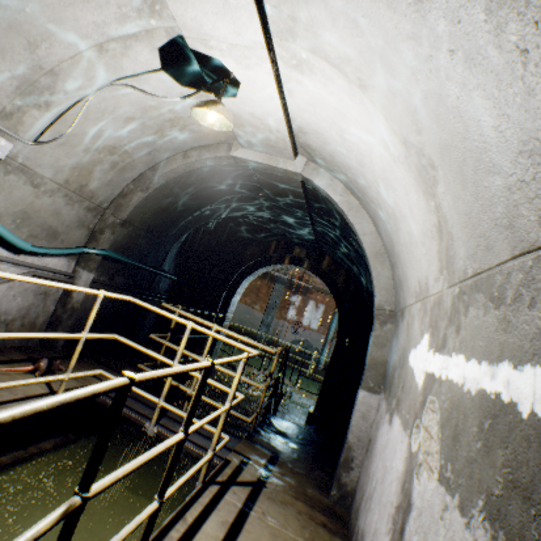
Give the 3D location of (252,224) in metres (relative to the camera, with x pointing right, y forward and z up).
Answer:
(-0.58, 11.81, 1.35)

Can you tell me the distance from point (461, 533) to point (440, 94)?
1.90 m

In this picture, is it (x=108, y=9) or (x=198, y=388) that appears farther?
(x=108, y=9)

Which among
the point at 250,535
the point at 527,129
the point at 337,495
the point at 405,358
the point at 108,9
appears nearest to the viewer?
the point at 527,129

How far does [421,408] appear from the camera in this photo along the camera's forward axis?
2.99 meters

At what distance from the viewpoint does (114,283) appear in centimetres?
720

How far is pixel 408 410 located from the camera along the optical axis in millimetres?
3404

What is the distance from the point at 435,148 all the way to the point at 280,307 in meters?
25.1

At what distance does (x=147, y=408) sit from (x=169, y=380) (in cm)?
79

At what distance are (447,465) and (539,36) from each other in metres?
1.80

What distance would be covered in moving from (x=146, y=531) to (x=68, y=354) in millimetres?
4015

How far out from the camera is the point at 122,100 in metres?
4.53

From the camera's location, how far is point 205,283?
495 inches

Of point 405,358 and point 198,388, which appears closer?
point 198,388

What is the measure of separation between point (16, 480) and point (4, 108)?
3853 millimetres

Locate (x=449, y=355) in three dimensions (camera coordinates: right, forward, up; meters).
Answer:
(0.95, 2.54, -0.44)

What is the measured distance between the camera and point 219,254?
1260 centimetres

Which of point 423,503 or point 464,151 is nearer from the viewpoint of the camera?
point 464,151

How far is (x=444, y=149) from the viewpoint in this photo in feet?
7.87

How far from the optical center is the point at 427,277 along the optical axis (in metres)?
3.39

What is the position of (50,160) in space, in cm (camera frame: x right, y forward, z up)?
(-268, 464, 134)

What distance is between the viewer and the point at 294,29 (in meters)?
3.11

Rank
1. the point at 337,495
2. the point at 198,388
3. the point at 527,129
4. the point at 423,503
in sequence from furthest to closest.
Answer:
the point at 337,495, the point at 198,388, the point at 423,503, the point at 527,129
